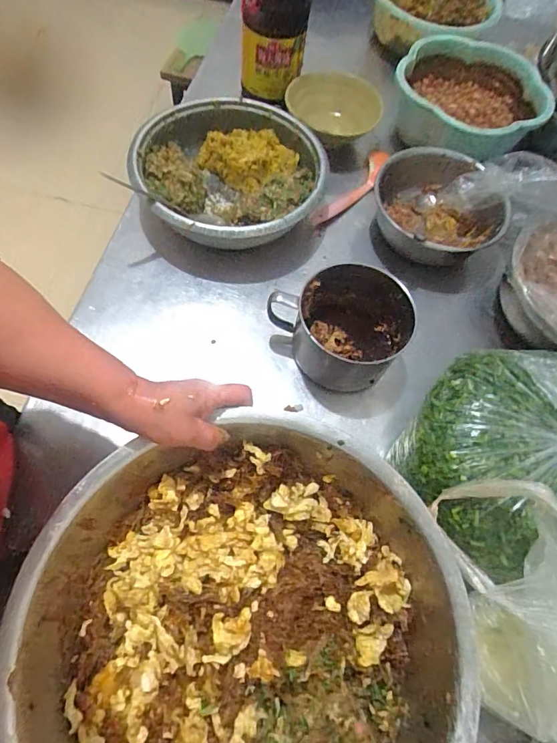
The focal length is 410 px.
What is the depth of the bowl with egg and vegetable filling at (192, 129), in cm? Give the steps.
Edges: (126, 169), (328, 169)
True span across the line of sight ≈ 32.0 cm
Span in pixels = 328 - 126 = 202 px
Distance = focal length × true span / span in pixels = 410 × 32.0 / 202 = 65.0 cm
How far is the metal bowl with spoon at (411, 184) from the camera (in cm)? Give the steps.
Edges: (375, 207), (511, 207)
True span across the line of sight ≈ 21.6 cm
Span in pixels = 511 - 375 = 136 px
Distance = focal length × true span / span in pixels = 410 × 21.6 / 136 = 65.1 cm
